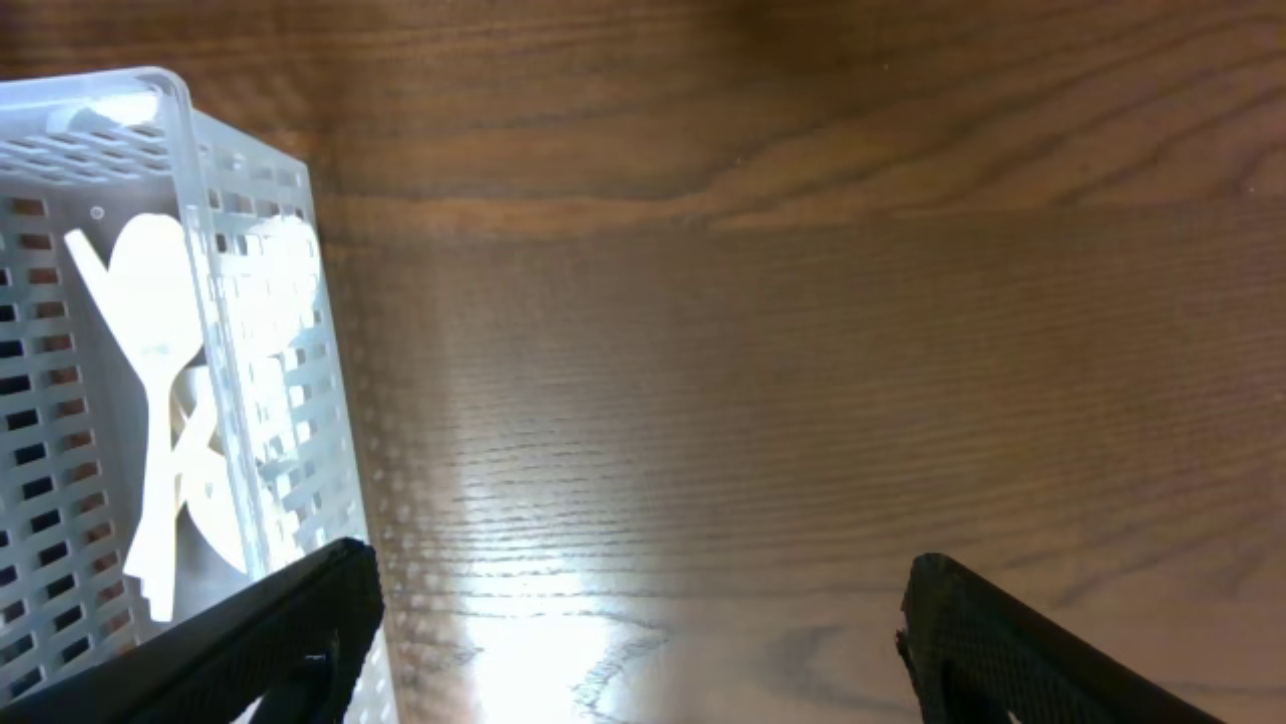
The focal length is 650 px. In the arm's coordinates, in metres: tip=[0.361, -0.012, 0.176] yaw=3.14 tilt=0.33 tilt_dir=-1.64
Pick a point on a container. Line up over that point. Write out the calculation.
Container: pixel (113, 153)
Going straight down, the gripper lands at: (629, 398)
Gap right in the picture ≈ -0.178 m
Gap up in the picture ≈ 0.093 m
Picture right, in the arm's axes = (cos(yaw), sin(yaw)) = (cos(3.14), sin(3.14)) = (-1.000, 0.002)
Picture up, in the arm's axes = (-sin(yaw), cos(yaw)) = (-0.002, -1.000)
Move = gap right × picture right + gap up × picture up = -0.178 × (-1.000, 0.002) + 0.093 × (-0.002, -1.000) = (0.178, -0.093) m
Goal = tip + move = (0.361, -0.012) + (0.178, -0.093) = (0.539, -0.105) m
Distance to move = √(0.178² + (-0.093)²) = 0.201 m
Lined up before the move (within 0.02 m)? 0.201 ≥ 0.02, so no
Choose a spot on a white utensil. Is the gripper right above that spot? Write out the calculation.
White utensil: pixel (141, 290)
Going straight down, the gripper lands at: (629, 398)
Gap right in the picture ≈ -0.193 m
Gap up in the picture ≈ 0.046 m
Picture right, in the arm's axes = (cos(yaw), sin(yaw)) = (cos(3.14), sin(3.14)) = (-1.000, 0.002)
Picture up, in the arm's axes = (-sin(yaw), cos(yaw)) = (-0.002, -1.000)
Move = gap right × picture right + gap up × picture up = -0.193 × (-1.000, 0.002) + 0.046 × (-0.002, -1.000) = (0.193, -0.046) m
Goal = tip + move = (0.361, -0.012) + (0.193, -0.046) = (0.554, -0.058) m
Distance to move = √(0.193² + (-0.046)²) = 0.198 m
Lined up (within 0.02 m)? 0.198 ≥ 0.02, so no
